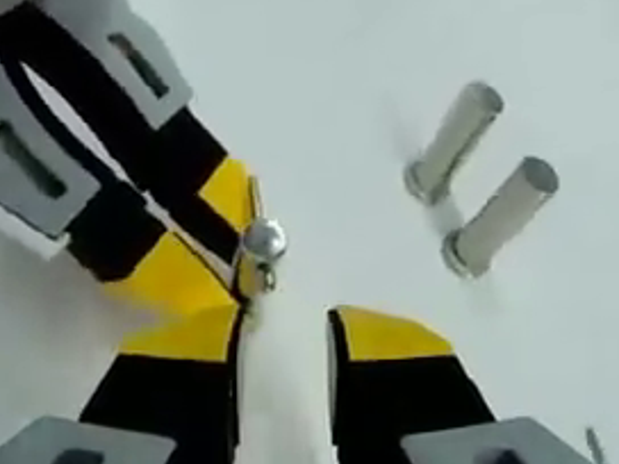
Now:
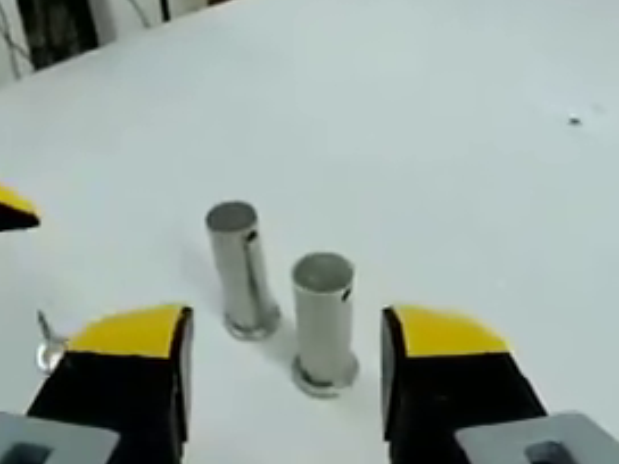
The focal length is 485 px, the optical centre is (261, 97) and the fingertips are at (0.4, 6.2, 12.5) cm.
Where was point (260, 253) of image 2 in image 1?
[481, 137]
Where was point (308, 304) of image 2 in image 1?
[508, 196]
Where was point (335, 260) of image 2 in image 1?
[549, 169]
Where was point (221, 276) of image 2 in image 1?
[439, 134]
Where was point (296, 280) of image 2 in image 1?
[521, 171]
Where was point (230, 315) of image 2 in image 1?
[418, 167]
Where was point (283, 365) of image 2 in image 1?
[438, 235]
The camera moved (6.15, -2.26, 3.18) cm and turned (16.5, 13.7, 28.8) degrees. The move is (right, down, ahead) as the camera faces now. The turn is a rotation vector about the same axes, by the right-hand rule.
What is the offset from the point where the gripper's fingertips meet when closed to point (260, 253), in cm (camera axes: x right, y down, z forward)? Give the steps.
Match in image 1: (481, 137)
Lens distortion: too large to triangulate
Depth ≈ 17.7 cm
Right of the camera ≈ 0.0 cm
Down from the camera ≈ 5.9 cm
Offset = (right, down, depth) - fingertips = (0.0, 5.9, 17.7) - (0.4, 6.2, 12.5) = (-0.4, -0.3, 5.2) cm
Between the fingers? no
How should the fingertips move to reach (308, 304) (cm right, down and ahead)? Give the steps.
Match in image 1: (508, 196)
Lens distortion: too large to triangulate
Depth ≈ 14.3 cm
Right of the camera ≈ 1.5 cm
Down from the camera ≈ 6.6 cm
Offset = (right, down, depth) - fingertips = (1.5, 6.6, 14.3) - (0.4, 6.2, 12.5) = (1.1, 0.4, 1.8) cm
Between the fingers? no
